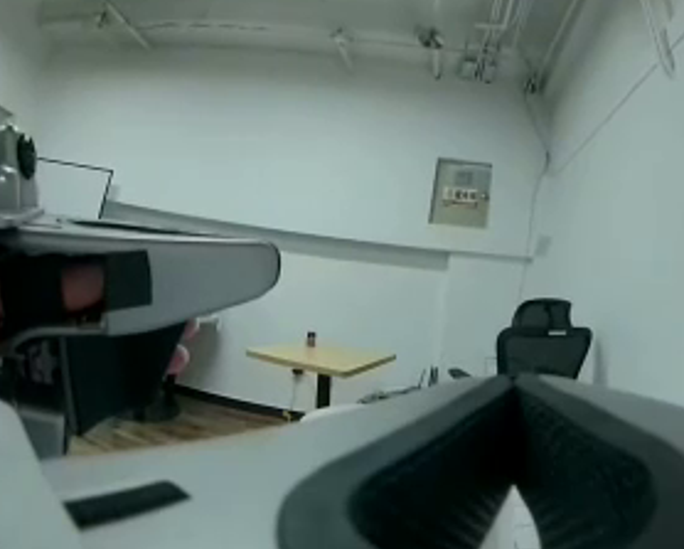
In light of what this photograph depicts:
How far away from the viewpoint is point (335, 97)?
9.755 ft

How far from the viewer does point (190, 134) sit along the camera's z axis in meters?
3.30

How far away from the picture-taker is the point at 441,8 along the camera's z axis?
226.8 centimetres

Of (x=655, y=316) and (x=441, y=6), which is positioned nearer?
(x=655, y=316)

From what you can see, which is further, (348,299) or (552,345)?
(348,299)

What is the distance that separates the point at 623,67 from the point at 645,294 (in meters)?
1.11

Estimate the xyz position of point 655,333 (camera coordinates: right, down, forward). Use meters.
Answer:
(1.035, 0.267, 0.988)

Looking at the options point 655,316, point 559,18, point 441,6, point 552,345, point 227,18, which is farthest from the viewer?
point 227,18

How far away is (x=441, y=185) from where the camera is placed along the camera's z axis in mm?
2728

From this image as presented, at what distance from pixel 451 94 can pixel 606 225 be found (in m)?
1.88

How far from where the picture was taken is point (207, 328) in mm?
3207

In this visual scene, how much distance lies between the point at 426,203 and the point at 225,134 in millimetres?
1810

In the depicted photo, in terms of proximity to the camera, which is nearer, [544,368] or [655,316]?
[655,316]

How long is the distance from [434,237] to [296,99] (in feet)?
5.36

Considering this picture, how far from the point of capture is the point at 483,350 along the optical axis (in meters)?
2.60

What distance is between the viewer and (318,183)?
2965 mm

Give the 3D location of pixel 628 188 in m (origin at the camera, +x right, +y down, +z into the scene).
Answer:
(1.162, -0.329, 1.196)

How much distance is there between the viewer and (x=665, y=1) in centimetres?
82.8

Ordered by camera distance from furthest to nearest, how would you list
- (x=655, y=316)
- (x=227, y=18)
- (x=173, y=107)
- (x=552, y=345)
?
(x=173, y=107), (x=227, y=18), (x=552, y=345), (x=655, y=316)

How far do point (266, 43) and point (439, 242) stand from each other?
91.78 inches

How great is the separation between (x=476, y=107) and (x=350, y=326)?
1.99 metres

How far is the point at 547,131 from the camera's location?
246.8 cm

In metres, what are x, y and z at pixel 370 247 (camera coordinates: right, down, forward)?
(0.205, -0.200, 2.894)
